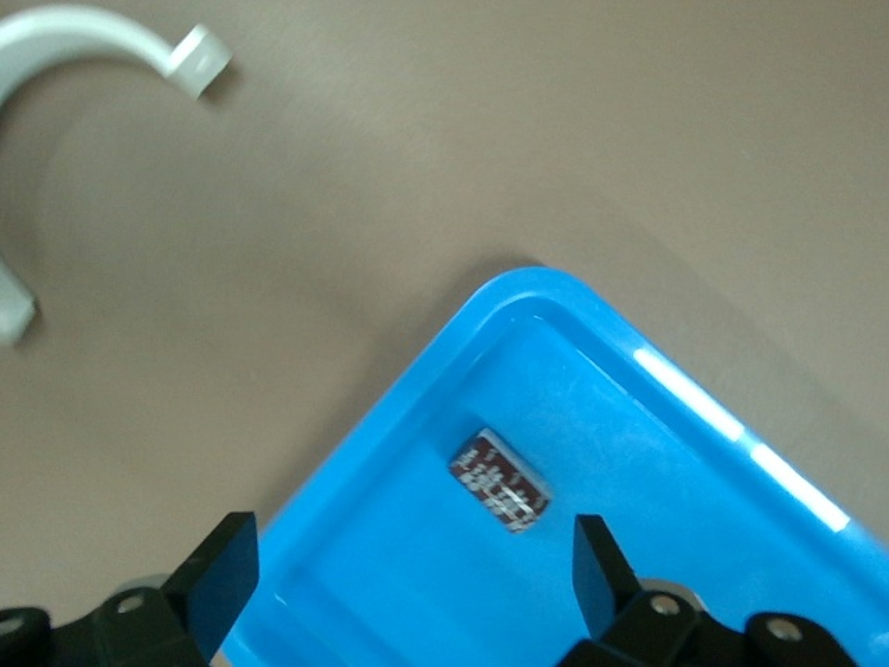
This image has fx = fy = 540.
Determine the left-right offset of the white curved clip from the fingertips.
For the white curved clip: 187 millimeters to the left.

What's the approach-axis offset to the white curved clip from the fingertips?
114 millimeters along the approach axis.

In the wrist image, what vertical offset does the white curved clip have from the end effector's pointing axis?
199 millimeters up.

